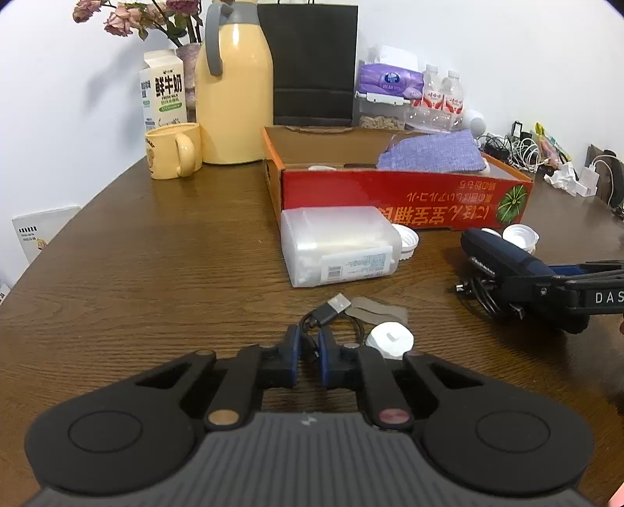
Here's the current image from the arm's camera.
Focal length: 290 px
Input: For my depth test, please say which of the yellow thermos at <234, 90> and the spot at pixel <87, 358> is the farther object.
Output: yellow thermos at <234, 90>
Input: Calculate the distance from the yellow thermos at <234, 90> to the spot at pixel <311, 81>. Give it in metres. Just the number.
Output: 0.20
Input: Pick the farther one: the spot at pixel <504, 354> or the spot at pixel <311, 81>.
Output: spot at pixel <311, 81>
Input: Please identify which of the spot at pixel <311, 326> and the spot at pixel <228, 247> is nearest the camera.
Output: spot at pixel <311, 326>
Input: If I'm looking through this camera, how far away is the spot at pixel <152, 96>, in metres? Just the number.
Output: 0.43
